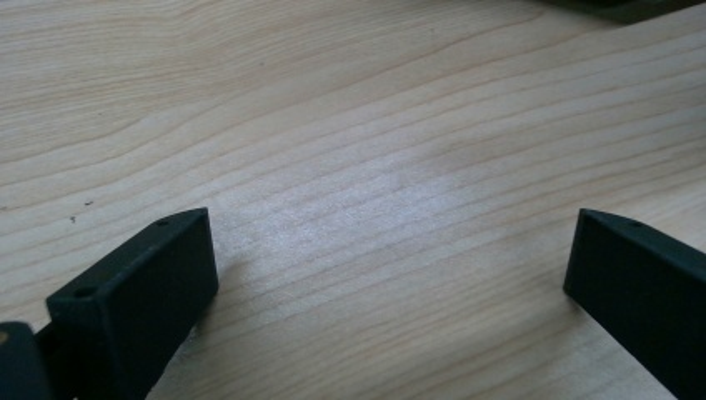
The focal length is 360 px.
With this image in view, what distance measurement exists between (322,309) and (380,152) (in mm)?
44

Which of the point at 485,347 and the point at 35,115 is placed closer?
the point at 485,347

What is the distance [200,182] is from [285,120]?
0.098ft

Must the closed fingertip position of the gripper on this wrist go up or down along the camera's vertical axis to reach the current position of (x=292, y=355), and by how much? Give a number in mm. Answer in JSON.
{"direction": "down", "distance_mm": 28}

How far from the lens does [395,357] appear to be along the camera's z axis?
8.3 cm

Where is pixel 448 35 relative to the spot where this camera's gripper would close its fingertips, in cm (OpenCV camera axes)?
(2.2, -6.2, 0.5)

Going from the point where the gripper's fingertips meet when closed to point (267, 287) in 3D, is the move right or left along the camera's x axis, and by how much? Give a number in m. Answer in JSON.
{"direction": "left", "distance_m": 0.031}

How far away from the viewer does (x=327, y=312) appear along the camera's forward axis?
87mm

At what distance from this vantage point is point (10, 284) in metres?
0.090

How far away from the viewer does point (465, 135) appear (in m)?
0.101

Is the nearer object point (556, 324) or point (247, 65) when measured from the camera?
point (556, 324)

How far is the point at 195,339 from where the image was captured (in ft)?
0.260

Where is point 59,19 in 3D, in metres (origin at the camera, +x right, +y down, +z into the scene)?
(-0.102, -0.063, 0.124)

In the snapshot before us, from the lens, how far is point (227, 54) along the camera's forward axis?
0.117 metres

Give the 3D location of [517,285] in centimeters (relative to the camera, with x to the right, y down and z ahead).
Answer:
(4.0, 2.1, 8.8)

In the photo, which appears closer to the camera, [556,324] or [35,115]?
[556,324]

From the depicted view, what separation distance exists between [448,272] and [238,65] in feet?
0.294

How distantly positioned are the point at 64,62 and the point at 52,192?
0.155 ft

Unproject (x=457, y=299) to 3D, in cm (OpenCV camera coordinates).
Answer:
(2.5, 2.4, 8.7)

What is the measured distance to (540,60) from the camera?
0.371 ft

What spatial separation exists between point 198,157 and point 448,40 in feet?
0.282

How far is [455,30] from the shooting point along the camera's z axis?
0.392ft

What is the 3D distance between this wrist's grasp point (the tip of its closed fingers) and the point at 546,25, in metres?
0.087

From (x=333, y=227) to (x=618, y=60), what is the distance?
105mm

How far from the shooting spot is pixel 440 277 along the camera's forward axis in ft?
0.293
